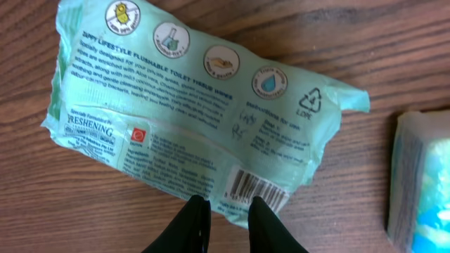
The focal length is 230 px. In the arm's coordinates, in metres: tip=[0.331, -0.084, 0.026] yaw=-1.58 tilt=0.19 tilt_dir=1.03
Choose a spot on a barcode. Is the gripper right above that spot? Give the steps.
Barcode: pixel (247, 185)
Where the gripper would land: (228, 188)
Offset right in the image: about 0.009 m
Offset up in the image: about 0.002 m
Image right, in the arm's axes = (cos(yaw), sin(yaw)) = (cos(-1.58), sin(-1.58)) = (-0.009, -1.000)
Image up, in the arm's axes = (-sin(yaw), cos(yaw)) = (1.000, -0.009)
Move = offset right * image right + offset up * image up = 0.009 * (-0.009, -1.000) + 0.002 * (1.000, -0.009) = (0.002, -0.009) m
New position = tip + move = (0.331, -0.084) + (0.002, -0.009) = (0.333, -0.093) m
Distance to move = sqrt(0.002^2 + (-0.009)^2) = 0.009 m
Lined up (within 0.02 m)? 0.009 < 0.02, so yes
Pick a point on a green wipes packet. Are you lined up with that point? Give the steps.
Green wipes packet: pixel (209, 119)
Where the gripper would land: (228, 188)
Offset right in the image: about -0.008 m
Offset up in the image: about 0.033 m
Image right, in the arm's axes = (cos(yaw), sin(yaw)) = (cos(-1.58), sin(-1.58)) = (-0.009, -1.000)
Image up, in the arm's axes = (-sin(yaw), cos(yaw)) = (1.000, -0.009)
Move = offset right * image right + offset up * image up = -0.008 * (-0.009, -1.000) + 0.033 * (1.000, -0.009) = (0.033, 0.008) m
New position = tip + move = (0.331, -0.084) + (0.033, 0.008) = (0.364, -0.076) m
Distance to move = sqrt(0.033^2 + 0.008^2) = 0.034 m
Lined up (within 0.02 m)? 0.034 >= 0.02, so no
